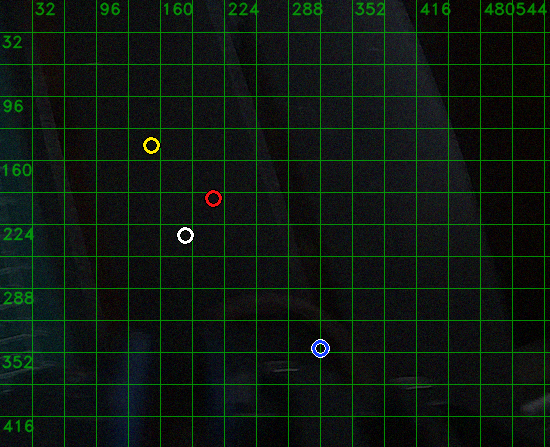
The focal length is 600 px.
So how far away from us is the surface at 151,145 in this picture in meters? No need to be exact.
0.16 m or so.
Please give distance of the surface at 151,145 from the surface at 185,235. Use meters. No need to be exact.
Looks like 0.03 m.
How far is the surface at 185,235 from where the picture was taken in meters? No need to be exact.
That's 0.16 m.
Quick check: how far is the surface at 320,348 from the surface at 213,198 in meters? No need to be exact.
Somewhere around 0.05 m.
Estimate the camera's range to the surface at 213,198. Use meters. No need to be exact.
That's 0.16 m.
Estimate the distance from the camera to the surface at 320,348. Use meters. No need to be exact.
The camera is 0.16 m from the surface at 320,348.
